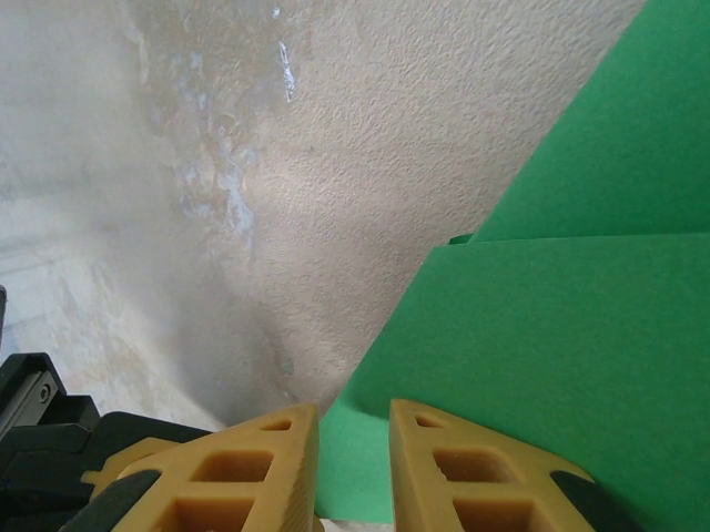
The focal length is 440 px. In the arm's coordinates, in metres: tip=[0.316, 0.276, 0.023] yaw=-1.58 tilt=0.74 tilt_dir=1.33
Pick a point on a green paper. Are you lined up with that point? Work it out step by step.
Green paper: pixel (566, 344)
Where the gripper would land, going straight down: (365, 413)
Gap right in the picture ≈ 0.037 m
Gap up in the picture ≈ 0.030 m
Picture right, in the arm's axes = (cos(yaw), sin(yaw)) = (cos(-1.58), sin(-1.58)) = (-0.009, -1.000)
Picture up, in the arm's axes = (-sin(yaw), cos(yaw)) = (1.000, -0.009)
Move = gap right × picture right + gap up × picture up = 0.037 × (-0.009, -1.000) + 0.030 × (1.000, -0.009) = (0.030, -0.037) m
Target = tip + move = (0.316, 0.276) + (0.030, -0.037) = (0.346, 0.239) m
Length of the move = √(0.030² + (-0.037)²) = 0.048 m
Lined up (within 0.02 m)? 0.048 ≥ 0.02, so no
